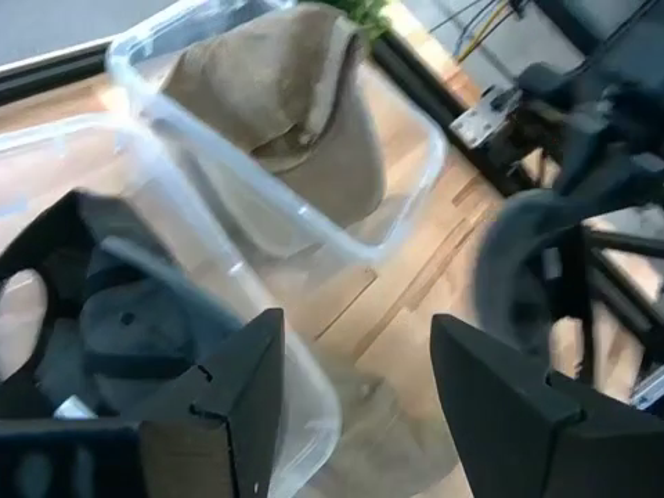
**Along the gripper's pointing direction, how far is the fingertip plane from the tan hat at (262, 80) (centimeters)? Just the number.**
32.0

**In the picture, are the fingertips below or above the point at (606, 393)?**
above

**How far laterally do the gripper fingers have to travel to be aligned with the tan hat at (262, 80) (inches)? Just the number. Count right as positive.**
-2.5

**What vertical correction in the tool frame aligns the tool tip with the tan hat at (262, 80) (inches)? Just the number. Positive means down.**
-2.5

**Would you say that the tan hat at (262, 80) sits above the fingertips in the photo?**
yes

